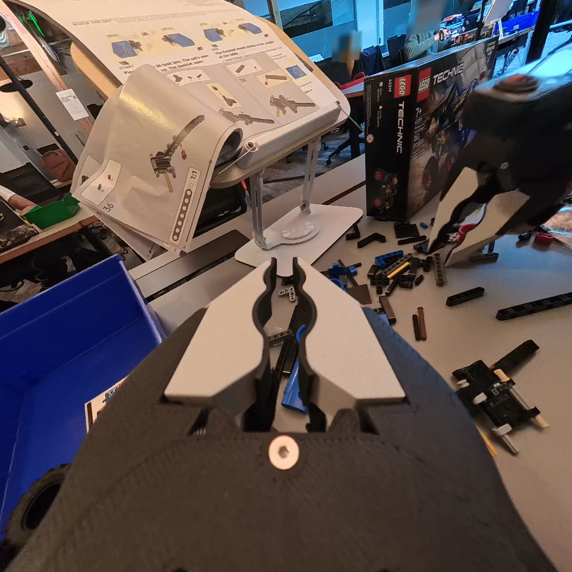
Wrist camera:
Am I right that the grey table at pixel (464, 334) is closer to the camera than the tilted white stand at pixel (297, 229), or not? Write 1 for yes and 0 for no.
1
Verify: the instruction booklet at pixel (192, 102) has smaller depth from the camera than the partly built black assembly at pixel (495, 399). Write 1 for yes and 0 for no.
0
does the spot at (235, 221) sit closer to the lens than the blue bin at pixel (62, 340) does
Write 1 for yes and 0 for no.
0
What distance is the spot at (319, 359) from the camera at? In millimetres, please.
74 millimeters or so.
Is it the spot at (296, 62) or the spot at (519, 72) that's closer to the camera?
The spot at (519, 72) is closer to the camera.
